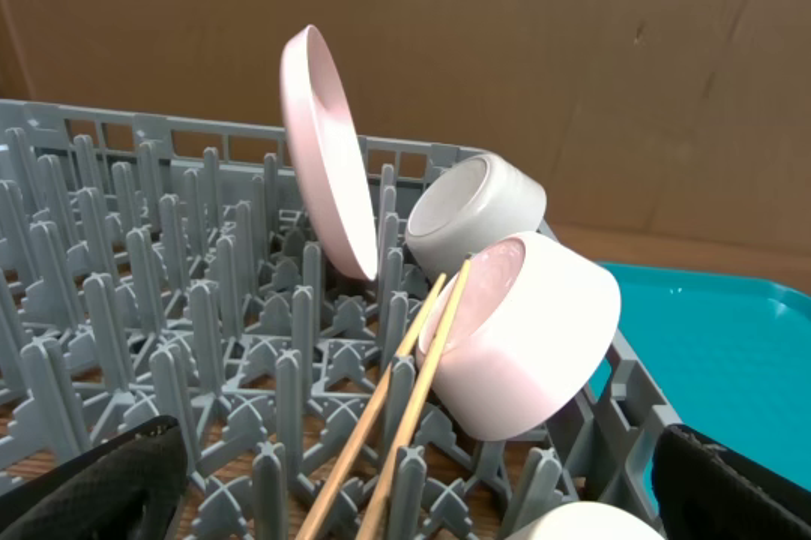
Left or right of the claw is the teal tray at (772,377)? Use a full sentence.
To bring the tool in line with the teal tray at (772,377), nudge it right.
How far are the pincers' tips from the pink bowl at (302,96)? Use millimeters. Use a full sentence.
The distance separating the pink bowl at (302,96) from the fingertips is 237mm.
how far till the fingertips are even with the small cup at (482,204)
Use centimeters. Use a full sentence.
Counting only the direction the gripper points, the small cup at (482,204) is ahead of the jaw tips by 25.2cm.
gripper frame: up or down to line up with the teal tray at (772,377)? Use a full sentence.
To aim directly at the teal tray at (772,377), the end effector must shift, in its own frame, down.
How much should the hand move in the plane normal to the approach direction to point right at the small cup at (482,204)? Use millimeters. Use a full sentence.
Aligning the claw with the small cup at (482,204) in gripper coordinates takes 42mm to the right and 35mm down.
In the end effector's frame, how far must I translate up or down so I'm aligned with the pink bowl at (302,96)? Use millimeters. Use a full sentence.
The up/down offset of the pink bowl at (302,96) from the tool axis, in the end effector's frame, is 40mm up.
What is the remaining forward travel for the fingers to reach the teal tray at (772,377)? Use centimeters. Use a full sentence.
In the pointing direction, the distance still to close between the jaws and the teal tray at (772,377) is 24.8cm.
